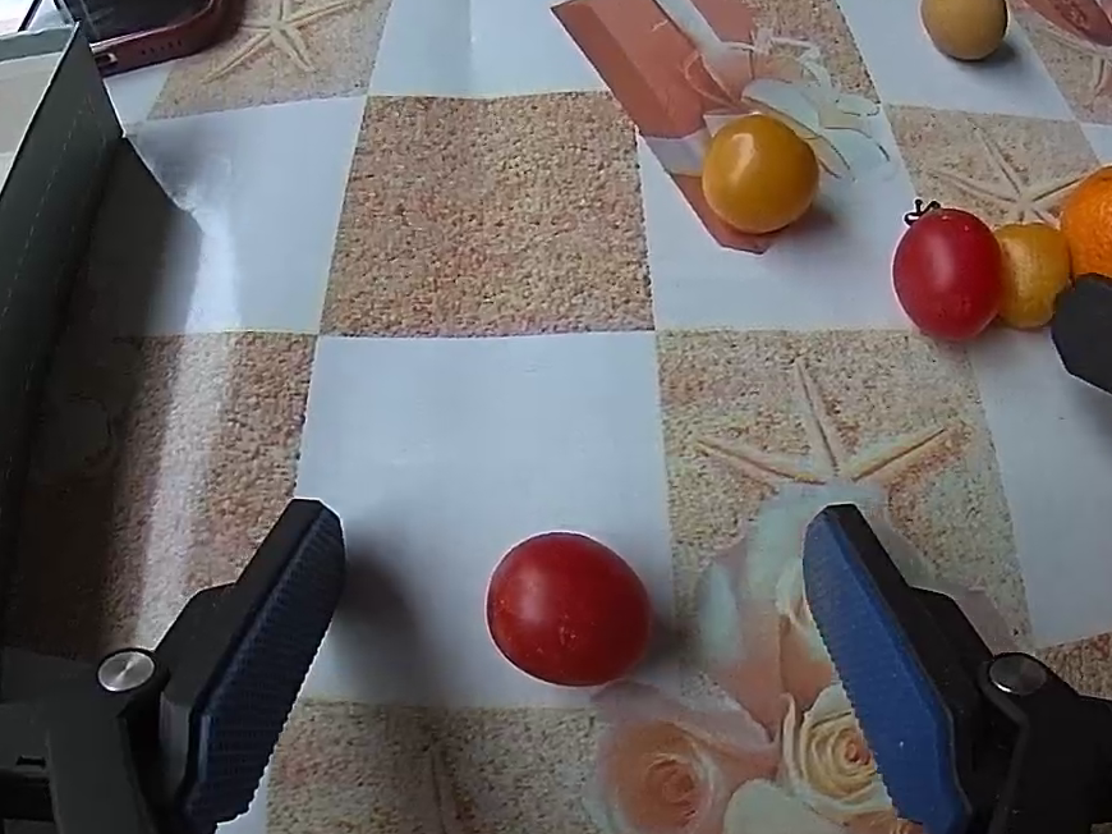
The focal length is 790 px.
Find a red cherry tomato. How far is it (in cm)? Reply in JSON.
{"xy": [568, 608], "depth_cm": 10.0}
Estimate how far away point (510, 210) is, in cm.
16.3
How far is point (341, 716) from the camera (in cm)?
10.6
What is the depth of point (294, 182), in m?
0.166
